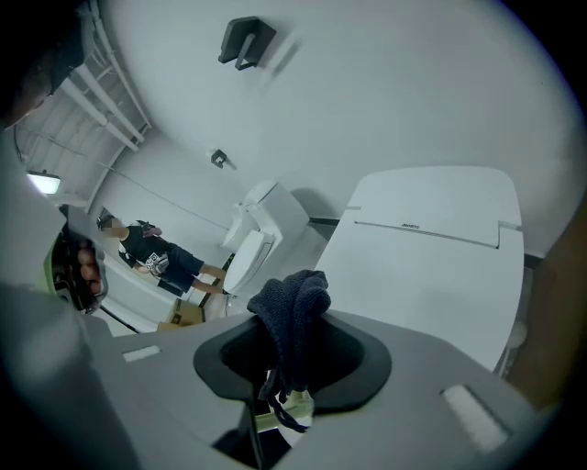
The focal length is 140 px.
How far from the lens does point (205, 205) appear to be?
204.9 centimetres

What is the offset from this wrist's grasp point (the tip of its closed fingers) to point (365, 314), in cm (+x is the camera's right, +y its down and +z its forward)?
(13.2, 7.9, 10.3)

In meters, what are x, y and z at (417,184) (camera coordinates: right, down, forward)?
(0.287, -0.125, 0.246)

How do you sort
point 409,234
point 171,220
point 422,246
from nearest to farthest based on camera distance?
point 422,246, point 409,234, point 171,220

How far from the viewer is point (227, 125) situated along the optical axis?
2.312ft

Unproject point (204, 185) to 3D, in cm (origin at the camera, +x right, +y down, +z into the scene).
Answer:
(-146.6, -87.6, 197.8)

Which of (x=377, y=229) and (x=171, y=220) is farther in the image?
(x=171, y=220)

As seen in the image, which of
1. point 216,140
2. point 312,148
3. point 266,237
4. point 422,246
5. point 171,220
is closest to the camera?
point 422,246

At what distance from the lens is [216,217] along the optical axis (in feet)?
7.096

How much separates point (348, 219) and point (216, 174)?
7.594 ft

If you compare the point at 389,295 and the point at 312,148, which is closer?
the point at 389,295

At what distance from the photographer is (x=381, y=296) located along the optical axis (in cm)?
20.7

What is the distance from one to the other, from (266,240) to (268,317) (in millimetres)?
736

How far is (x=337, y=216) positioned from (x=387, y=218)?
71.0cm

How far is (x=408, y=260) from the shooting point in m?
0.202

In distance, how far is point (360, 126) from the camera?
34.5cm

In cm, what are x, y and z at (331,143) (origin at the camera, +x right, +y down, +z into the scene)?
(14.9, -37.8, 47.6)

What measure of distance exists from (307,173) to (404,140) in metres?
0.526

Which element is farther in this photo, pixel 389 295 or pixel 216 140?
pixel 216 140

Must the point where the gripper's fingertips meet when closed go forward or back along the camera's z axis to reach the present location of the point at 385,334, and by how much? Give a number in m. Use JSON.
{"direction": "back", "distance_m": 0.050}

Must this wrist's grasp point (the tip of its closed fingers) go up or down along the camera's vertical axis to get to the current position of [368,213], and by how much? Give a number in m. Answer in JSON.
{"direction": "up", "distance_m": 0.117}

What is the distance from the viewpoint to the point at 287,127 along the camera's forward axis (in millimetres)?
516

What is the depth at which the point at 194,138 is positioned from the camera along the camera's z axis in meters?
1.118

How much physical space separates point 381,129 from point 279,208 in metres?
0.576

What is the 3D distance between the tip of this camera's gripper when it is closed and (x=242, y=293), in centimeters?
79.7

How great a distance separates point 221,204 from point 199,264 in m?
1.123

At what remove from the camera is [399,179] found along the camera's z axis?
29.2 cm
